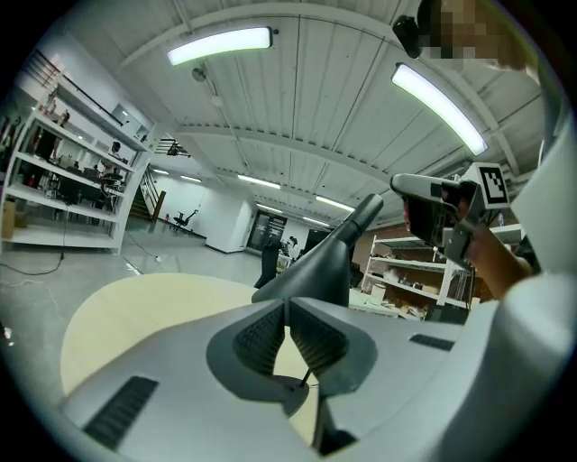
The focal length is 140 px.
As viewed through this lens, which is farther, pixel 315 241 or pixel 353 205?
pixel 353 205

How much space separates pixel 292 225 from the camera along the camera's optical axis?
540.6 cm

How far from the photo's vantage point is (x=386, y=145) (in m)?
1.67

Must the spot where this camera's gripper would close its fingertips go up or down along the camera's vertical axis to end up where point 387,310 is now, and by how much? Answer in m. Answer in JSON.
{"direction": "down", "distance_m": 0.856}

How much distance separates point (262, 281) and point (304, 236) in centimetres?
375.8

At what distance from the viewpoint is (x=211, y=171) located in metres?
4.20

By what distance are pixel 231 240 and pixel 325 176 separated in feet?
13.18

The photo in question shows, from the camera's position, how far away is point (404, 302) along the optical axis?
2025 millimetres

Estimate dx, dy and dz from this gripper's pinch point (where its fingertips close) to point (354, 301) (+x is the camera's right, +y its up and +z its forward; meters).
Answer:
(0.719, -0.731, 1.221)

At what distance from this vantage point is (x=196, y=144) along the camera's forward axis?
3.03 m

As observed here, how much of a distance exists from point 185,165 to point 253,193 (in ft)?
9.82

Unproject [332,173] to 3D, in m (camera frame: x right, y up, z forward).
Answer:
(1.011, 1.336, 2.985)

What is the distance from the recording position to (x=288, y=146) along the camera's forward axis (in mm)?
2246

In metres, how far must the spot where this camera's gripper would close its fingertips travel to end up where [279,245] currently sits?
2.02

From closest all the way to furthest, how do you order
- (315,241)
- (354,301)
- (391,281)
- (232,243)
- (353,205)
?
(354,301) → (391,281) → (315,241) → (353,205) → (232,243)

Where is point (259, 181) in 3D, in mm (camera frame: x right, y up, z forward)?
(-810, 1344, 3586)

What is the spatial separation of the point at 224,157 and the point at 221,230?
272.9 cm

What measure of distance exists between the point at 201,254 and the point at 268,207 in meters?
2.99

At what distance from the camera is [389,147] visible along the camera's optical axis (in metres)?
1.68

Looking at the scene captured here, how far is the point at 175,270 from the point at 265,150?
10.631ft

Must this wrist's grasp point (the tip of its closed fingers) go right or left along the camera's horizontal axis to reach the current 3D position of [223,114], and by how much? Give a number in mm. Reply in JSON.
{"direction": "left", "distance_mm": 1200}

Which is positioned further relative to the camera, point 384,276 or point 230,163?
point 230,163

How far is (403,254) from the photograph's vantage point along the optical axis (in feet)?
9.63

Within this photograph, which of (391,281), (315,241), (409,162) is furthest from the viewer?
(315,241)

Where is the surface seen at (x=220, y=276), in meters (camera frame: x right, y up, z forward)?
(-1.648, -1.103, 3.019)

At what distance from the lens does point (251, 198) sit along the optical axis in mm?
5478

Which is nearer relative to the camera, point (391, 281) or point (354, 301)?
point (354, 301)
